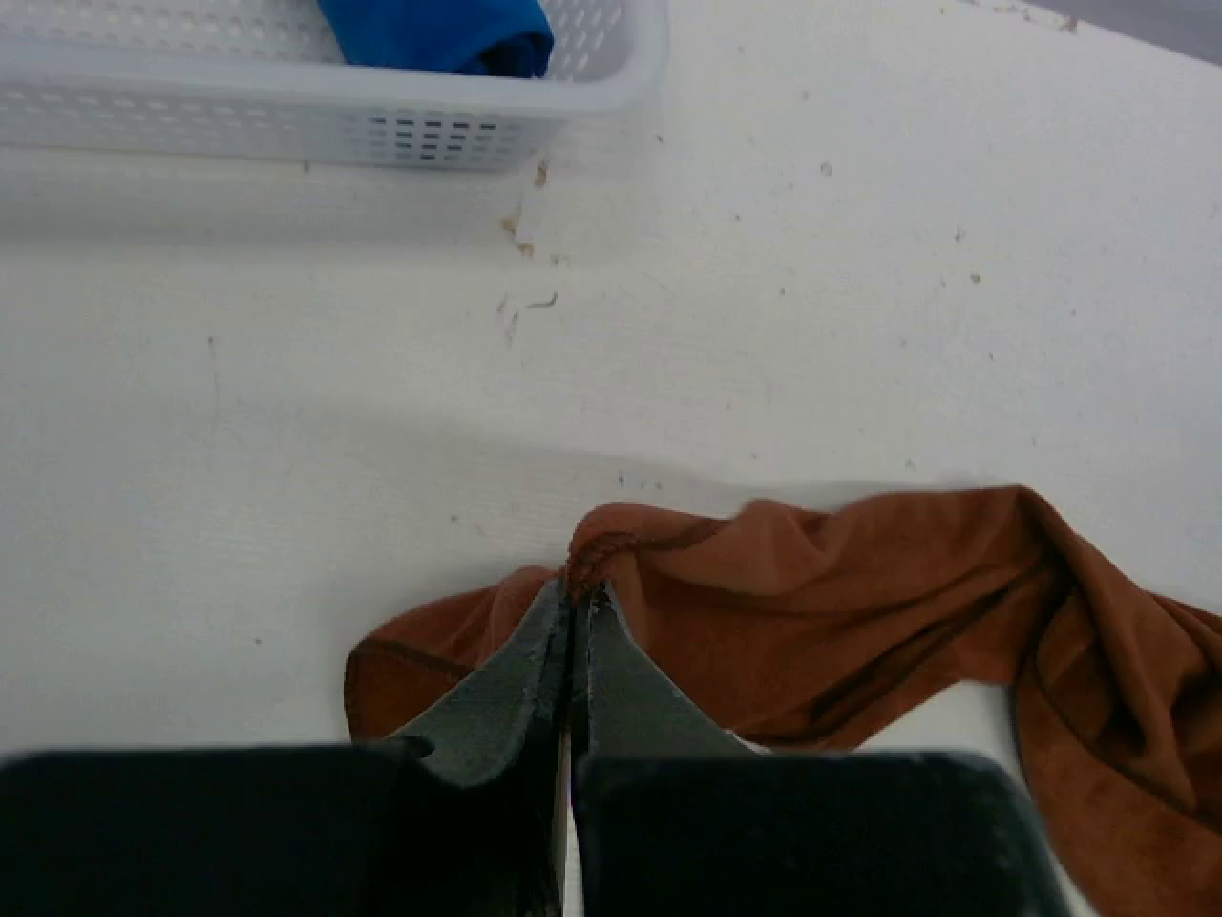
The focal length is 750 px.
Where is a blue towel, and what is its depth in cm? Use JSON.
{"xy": [451, 37], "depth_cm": 28.0}
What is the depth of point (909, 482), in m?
0.389
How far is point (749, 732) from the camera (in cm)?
33.1
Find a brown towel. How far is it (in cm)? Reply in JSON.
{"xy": [808, 625], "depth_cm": 33.6}
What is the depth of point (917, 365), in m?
0.405
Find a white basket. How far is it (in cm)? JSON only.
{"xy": [214, 77], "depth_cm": 22.1}
